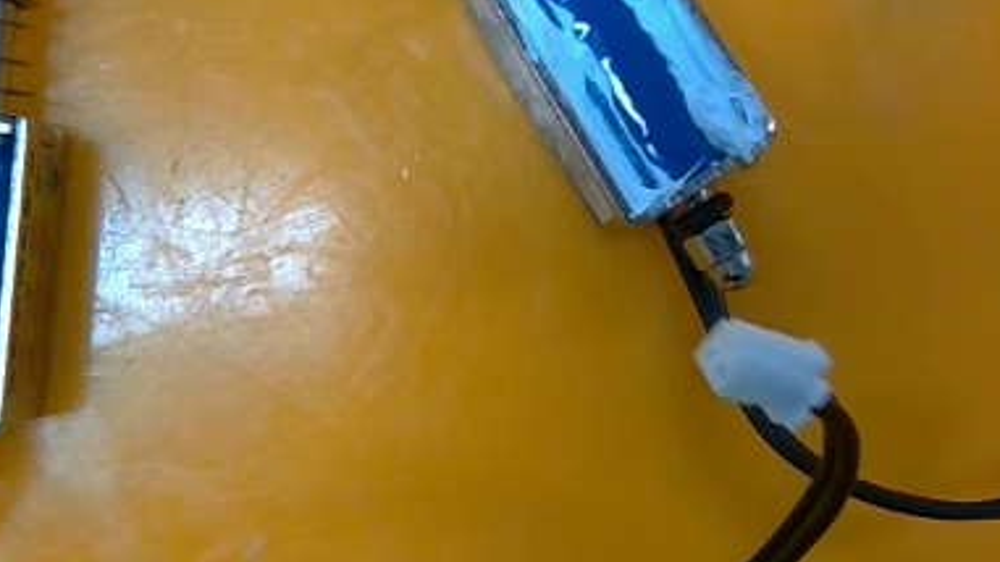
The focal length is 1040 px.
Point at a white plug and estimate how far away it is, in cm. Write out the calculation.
Position in the image: (788, 382)
Edges: (704, 339), (828, 398)
Apparent size = √((828 - 704)² + (398 - 339)²) = 137 px
Physical size ≈ 1.4 cm
Distance = focal length × physical size / apparent size = 1040 × 1.4 / 137 = 10.6 cm
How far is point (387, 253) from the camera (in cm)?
10.8
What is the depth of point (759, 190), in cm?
10.8
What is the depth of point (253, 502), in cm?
11.1
